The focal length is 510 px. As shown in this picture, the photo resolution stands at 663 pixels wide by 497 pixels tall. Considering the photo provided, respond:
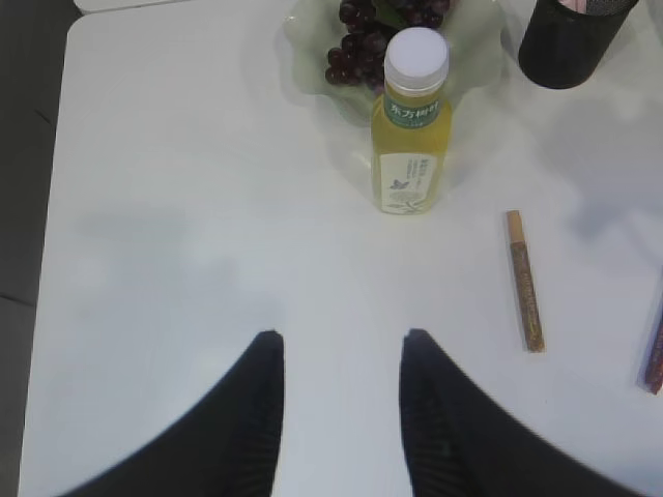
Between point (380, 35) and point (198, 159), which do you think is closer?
point (380, 35)

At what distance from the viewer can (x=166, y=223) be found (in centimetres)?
51.7

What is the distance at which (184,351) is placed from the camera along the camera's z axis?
46.9 centimetres

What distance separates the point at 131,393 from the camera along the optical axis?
460 millimetres

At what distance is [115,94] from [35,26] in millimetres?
642

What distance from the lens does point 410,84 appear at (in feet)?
1.059

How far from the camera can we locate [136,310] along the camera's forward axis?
487 millimetres

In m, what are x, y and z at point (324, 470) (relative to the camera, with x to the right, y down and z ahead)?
(-0.006, 0.198, 0.425)

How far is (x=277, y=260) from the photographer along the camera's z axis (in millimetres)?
492

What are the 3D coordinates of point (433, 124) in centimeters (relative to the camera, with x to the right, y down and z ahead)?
(7.3, -7.7, 36.7)

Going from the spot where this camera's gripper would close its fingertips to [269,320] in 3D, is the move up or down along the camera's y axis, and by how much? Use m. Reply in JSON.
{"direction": "down", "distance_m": 0.051}

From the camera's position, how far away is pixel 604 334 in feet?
1.452

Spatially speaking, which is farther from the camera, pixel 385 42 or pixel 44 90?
pixel 44 90

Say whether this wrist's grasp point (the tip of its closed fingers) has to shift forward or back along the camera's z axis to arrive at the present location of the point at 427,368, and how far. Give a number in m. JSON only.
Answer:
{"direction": "back", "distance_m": 0.023}

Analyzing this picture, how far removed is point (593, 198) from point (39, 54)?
3.525 ft

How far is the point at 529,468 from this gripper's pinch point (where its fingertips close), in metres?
0.058

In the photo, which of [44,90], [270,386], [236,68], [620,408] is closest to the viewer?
[270,386]

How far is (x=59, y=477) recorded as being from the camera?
441 mm

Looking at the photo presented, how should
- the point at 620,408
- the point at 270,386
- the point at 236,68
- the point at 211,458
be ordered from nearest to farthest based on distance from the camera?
the point at 211,458 < the point at 270,386 < the point at 620,408 < the point at 236,68

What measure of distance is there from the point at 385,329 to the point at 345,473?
12.3 cm

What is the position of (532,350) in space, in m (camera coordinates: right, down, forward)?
(0.172, 0.102, 0.439)

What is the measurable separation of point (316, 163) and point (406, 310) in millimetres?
176

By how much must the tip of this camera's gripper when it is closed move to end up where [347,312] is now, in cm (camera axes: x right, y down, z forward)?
(1.2, 4.3, 34.8)

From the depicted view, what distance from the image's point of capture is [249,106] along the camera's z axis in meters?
0.557

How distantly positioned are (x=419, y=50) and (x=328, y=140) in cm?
22.1

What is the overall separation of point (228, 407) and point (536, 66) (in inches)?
20.78
